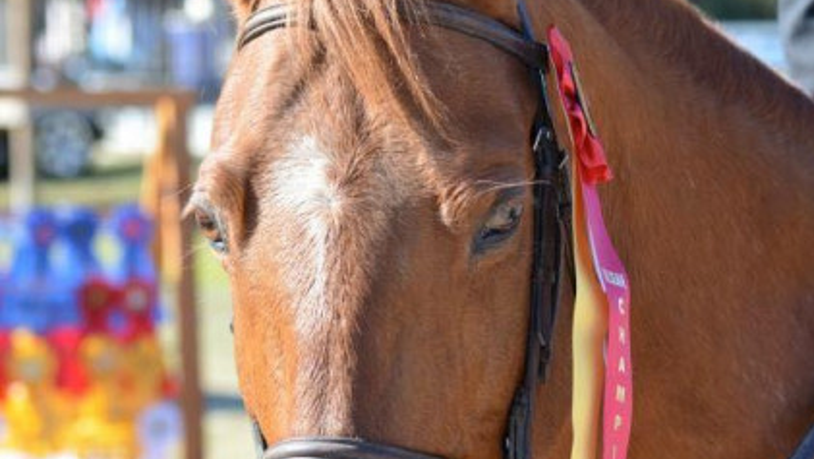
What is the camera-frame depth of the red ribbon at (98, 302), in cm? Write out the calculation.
Edges: (98, 278), (98, 333)
Physical size across the line of sight ≈ 18.4 cm
Apparent size = 333 - 278 = 55 px
Focal length ≈ 3570 px
Distance from the camera = focal length · physical size / apparent size = 3570 · 18.4 / 55 = 1194.3 cm
